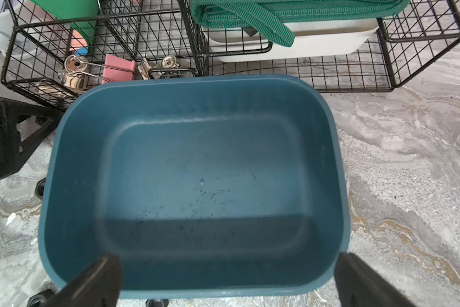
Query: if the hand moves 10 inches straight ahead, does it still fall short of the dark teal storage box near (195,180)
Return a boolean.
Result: False
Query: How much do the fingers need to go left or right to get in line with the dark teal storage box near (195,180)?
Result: Something like 0.041 metres to the left.
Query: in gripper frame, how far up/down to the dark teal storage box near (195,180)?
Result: Go 0.074 metres down.
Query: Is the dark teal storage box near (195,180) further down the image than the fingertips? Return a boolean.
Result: False.
